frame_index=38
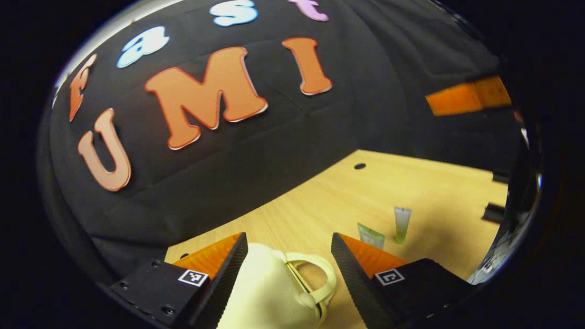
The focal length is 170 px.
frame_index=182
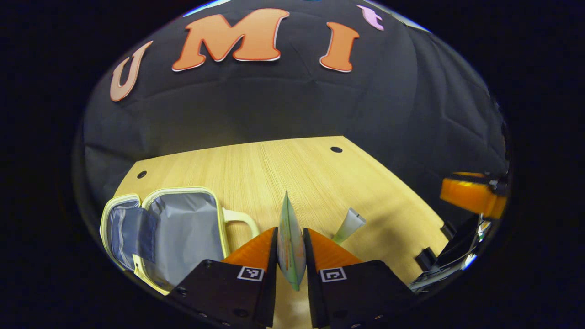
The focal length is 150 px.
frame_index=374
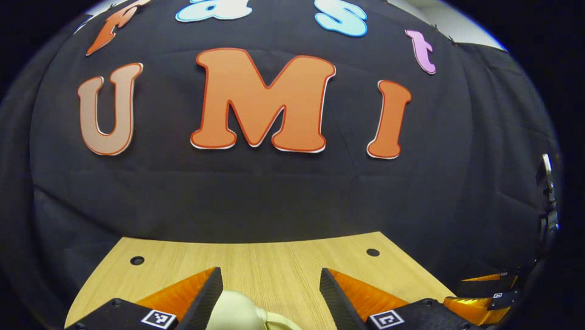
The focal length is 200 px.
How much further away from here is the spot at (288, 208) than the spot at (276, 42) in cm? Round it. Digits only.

13

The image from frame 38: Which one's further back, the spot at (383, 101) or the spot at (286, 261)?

spot at (383, 101)

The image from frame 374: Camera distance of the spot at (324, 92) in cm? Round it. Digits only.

34

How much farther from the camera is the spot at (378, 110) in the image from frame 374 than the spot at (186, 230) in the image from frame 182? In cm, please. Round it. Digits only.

10

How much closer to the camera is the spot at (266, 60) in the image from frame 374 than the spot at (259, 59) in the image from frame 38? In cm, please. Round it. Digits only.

13

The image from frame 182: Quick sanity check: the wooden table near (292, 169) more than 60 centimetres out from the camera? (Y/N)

N

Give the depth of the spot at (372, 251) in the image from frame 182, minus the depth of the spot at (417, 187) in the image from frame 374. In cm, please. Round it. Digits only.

-14

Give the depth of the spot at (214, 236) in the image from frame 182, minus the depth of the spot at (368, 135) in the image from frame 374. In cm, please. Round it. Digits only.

-12

